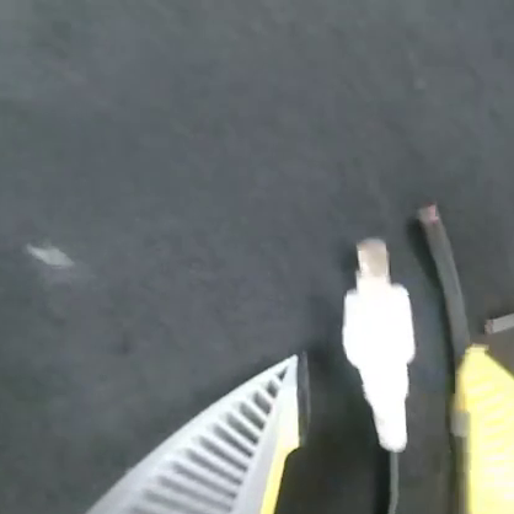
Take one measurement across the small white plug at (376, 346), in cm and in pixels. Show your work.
Real size ~ 1.7 cm
Edges: (343, 346), (415, 346)
Size in pixels = 415 - 343 = 72 px
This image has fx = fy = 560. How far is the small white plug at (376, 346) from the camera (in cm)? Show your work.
Distance from the camera = focal length * real size / size in pixels = 560 * 1.7 / 72 = 13.2 cm
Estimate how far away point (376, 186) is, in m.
0.13
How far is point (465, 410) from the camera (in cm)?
11.3
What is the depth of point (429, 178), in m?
0.14
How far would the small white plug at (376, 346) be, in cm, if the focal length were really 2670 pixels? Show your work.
Distance from the camera = focal length * real size / size in pixels = 2670 * 1.7 / 72 = 63.0 cm
